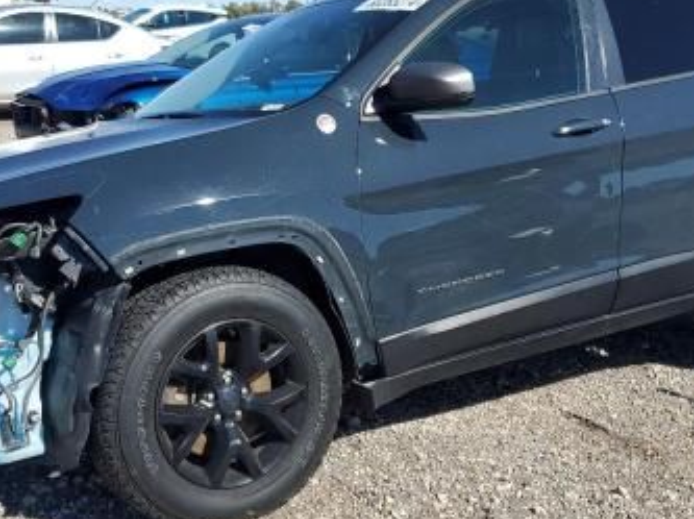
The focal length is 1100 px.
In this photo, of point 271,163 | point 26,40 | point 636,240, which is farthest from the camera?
point 26,40

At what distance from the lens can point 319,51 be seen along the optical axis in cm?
428

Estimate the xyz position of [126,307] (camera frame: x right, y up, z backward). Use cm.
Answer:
(-69, -15, -343)

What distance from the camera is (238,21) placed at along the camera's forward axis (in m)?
12.4

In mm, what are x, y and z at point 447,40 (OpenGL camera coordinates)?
(368, 805, -4039)

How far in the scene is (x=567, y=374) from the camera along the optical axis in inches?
201

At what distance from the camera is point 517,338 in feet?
13.6

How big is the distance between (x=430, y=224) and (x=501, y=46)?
83 centimetres

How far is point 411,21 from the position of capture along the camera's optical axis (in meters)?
3.98

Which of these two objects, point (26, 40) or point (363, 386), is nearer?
point (363, 386)

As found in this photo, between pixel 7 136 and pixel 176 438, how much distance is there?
11706 millimetres

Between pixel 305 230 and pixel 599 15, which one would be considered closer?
pixel 305 230

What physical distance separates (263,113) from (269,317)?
73 centimetres

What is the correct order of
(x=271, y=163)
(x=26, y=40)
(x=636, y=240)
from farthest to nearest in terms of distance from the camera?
(x=26, y=40) > (x=636, y=240) > (x=271, y=163)

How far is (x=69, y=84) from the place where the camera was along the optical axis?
10.4m

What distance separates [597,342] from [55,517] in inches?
115

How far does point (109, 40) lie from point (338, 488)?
45.2ft

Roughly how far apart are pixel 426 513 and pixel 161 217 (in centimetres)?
137

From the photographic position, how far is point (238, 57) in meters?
4.78

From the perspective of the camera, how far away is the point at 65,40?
1633cm

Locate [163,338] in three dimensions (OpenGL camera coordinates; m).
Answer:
(-0.56, -0.24, -3.37)

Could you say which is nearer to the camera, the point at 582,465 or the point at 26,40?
the point at 582,465

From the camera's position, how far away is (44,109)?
1026 cm
